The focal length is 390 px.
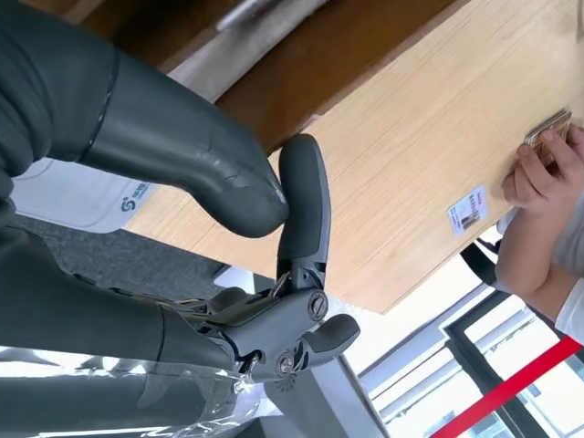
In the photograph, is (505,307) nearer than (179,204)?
No

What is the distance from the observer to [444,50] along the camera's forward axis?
316mm

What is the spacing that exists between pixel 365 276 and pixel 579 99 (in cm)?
32.3

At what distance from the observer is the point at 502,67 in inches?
14.20

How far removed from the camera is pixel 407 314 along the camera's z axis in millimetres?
2930

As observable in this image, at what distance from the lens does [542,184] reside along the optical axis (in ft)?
1.514

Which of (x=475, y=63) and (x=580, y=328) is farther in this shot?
(x=580, y=328)

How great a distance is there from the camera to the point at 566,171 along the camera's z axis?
0.456m

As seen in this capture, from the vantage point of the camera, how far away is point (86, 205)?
232mm

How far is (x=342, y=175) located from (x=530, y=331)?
422.1 centimetres

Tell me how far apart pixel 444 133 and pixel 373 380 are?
134.70 inches

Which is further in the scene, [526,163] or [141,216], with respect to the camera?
[526,163]

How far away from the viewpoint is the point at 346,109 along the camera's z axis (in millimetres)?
313

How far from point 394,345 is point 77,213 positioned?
3.415 metres

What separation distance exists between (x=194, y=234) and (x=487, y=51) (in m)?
0.295

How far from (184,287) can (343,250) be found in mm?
1238

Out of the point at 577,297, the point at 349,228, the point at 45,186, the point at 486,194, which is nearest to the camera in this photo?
the point at 45,186

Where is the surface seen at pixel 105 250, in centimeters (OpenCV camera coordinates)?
(-60.6, 10.2, 126.3)

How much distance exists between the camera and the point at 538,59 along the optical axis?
0.375m

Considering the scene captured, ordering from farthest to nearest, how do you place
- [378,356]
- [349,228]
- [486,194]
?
[378,356]
[486,194]
[349,228]

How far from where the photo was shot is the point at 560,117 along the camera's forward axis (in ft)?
1.488

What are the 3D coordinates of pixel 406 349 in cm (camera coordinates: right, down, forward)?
(97.3, 111.6, 333.4)

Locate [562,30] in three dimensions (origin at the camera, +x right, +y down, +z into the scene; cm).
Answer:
(24.8, -17.3, 36.1)
